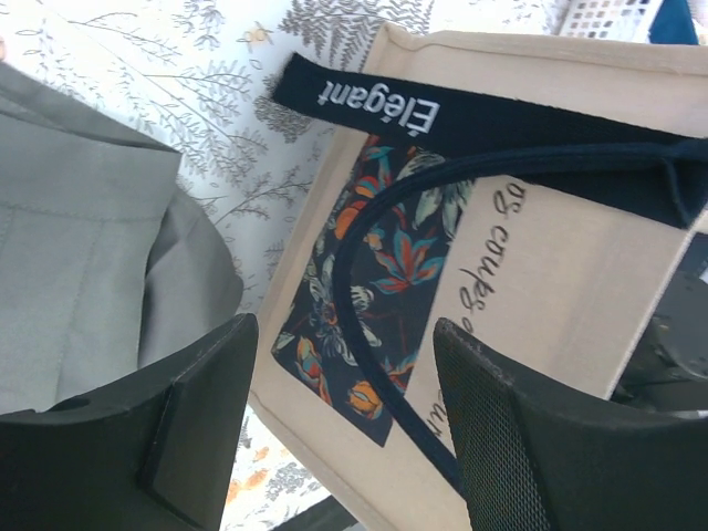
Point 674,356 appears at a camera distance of 208 millimetres.
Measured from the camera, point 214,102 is 274 millimetres away.
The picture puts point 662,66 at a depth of 183 millimetres.
